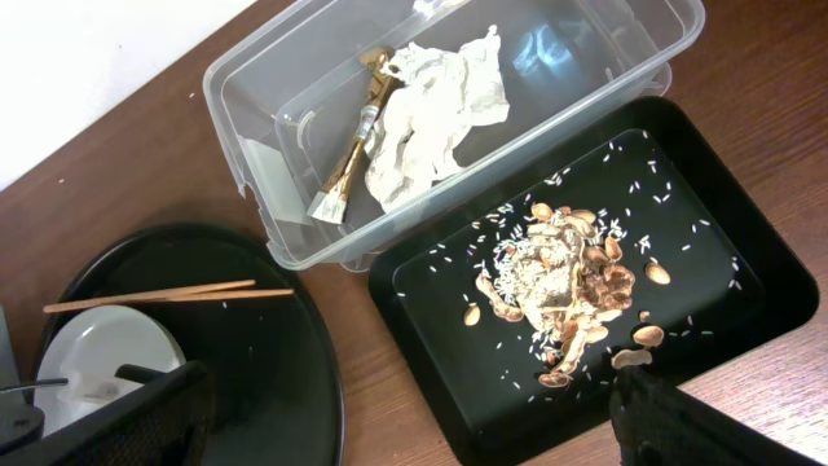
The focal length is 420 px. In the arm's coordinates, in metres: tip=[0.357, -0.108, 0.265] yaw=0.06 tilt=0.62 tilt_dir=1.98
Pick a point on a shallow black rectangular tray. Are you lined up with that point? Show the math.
Shallow black rectangular tray: pixel (740, 297)
Where the gripper would land if it went straight down: (489, 321)
Error right in the picture ≈ 0.186 m
Error up in the picture ≈ 0.021 m
Picture right, in the arm's axes = (cos(yaw), sin(yaw)) = (cos(0.06), sin(0.06)) = (0.998, 0.060)
Picture up, in the arm's axes = (-sin(yaw), cos(yaw)) = (-0.060, 0.998)
Move = error right · picture right + error up · picture up = 0.186 · (0.998, 0.060) + 0.021 · (-0.060, 0.998) = (0.184, 0.032) m
Target = tip + move = (0.357, -0.108) + (0.184, 0.032) = (0.541, -0.076) m
Length of the move = √(0.184² + 0.032²) = 0.187 m
Lined up (within 0.02 m)? 0.187 ≥ 0.02, so no
